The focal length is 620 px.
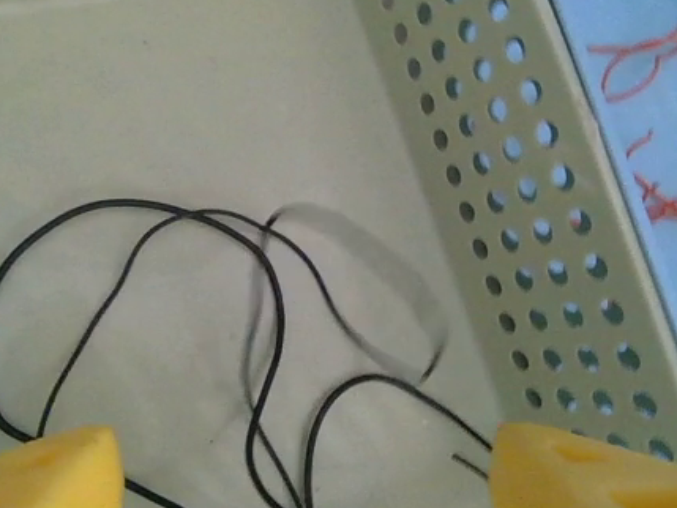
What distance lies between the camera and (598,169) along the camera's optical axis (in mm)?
190

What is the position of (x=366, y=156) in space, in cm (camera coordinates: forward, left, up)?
(24.5, -1.1, 3.8)

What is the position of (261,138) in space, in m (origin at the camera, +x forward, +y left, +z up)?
(0.227, 0.029, 0.043)

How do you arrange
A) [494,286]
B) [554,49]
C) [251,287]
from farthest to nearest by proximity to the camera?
1. [494,286]
2. [251,287]
3. [554,49]

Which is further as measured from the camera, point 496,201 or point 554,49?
point 496,201

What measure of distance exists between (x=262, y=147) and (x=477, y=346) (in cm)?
11.5

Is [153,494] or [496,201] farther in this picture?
[496,201]

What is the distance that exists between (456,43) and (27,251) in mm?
161

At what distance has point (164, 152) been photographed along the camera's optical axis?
21.2 centimetres

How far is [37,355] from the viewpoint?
186mm

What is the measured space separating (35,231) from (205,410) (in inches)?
3.16

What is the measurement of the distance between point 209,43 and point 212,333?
10.6cm

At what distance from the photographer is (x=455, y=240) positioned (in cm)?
24.8

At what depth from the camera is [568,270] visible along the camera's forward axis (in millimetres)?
209

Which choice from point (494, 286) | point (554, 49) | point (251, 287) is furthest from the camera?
point (494, 286)

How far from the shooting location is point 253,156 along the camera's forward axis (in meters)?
0.225

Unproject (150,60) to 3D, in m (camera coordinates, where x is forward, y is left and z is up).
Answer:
(0.214, 0.067, 0.069)

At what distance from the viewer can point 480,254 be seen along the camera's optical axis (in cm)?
24.2

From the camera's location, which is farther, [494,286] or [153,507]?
[494,286]

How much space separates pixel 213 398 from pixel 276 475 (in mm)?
34

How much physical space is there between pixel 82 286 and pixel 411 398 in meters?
0.125

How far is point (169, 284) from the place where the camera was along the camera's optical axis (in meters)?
0.206

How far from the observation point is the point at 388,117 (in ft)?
0.824
